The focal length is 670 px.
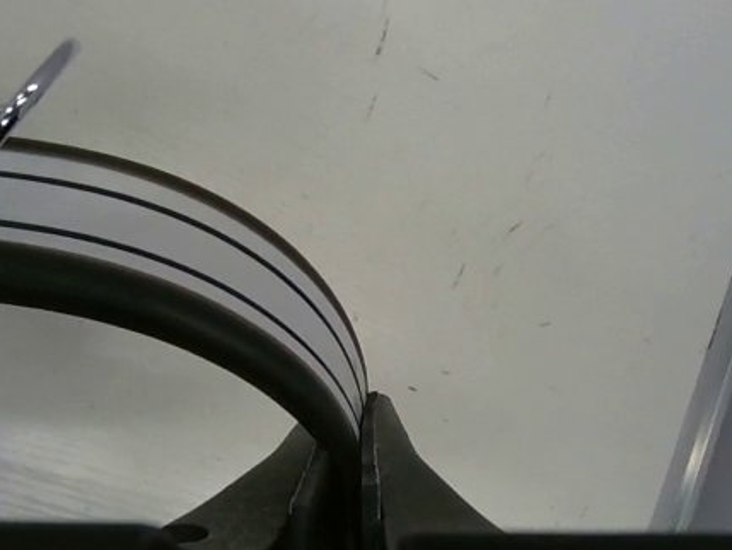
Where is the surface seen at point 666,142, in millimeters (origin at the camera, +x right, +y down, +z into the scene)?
(191, -84, 428)

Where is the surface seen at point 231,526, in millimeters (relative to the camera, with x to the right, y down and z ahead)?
(-15, 29, 74)

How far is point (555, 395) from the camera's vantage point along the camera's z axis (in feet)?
1.306

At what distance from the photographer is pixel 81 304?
0.271ft

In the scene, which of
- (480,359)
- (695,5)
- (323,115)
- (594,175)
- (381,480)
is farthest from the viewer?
(695,5)

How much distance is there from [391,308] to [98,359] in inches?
5.98

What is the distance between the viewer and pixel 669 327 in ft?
1.396

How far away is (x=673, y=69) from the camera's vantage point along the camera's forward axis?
430 millimetres

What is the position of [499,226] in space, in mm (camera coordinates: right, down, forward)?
(77, -28, 389)

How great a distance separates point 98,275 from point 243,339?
0.021 meters

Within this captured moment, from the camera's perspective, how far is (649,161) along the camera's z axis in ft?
1.388

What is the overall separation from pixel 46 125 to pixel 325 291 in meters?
0.254

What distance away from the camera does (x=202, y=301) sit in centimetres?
9.0

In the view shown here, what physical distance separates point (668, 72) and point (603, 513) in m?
0.282

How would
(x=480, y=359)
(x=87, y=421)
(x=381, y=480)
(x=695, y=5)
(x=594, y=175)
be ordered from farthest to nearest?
(x=695, y=5)
(x=594, y=175)
(x=480, y=359)
(x=87, y=421)
(x=381, y=480)

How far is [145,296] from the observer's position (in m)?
0.085

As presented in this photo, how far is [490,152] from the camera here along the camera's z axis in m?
0.389

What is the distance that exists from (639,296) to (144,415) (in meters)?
0.302

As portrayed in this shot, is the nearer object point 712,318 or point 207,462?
point 207,462

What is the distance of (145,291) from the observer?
0.086 meters

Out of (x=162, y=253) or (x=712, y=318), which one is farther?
(x=712, y=318)

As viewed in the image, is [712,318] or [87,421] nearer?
[87,421]

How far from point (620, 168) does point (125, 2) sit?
0.956ft
